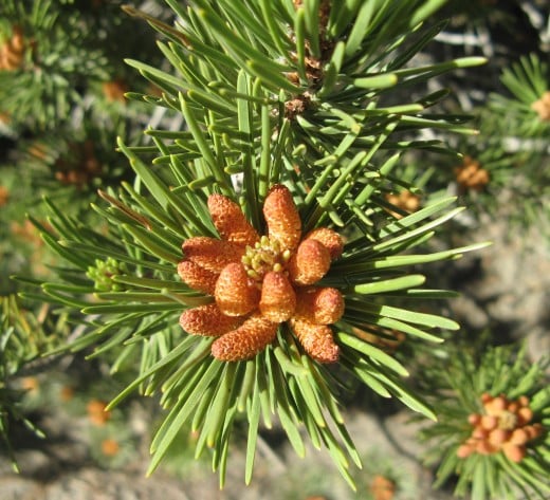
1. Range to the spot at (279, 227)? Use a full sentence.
The distance between the camera and the spot at (279, 227) comes out to 5.3 inches.
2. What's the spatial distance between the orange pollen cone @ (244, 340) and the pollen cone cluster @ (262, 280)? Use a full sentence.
A string stretched from the orange pollen cone @ (244, 340) to the pollen cone cluster @ (262, 280) would measure 0.5 inches.
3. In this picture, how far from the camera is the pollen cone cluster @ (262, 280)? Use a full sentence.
The distance between the lens and the pollen cone cluster @ (262, 280) is 5.3 inches.
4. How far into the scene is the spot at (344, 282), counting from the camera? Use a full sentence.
From the lens, the spot at (344, 282) is about 5.6 inches away.
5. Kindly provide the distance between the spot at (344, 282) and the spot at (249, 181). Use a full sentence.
The spot at (344, 282) and the spot at (249, 181) sit about 1.0 inches from each other.
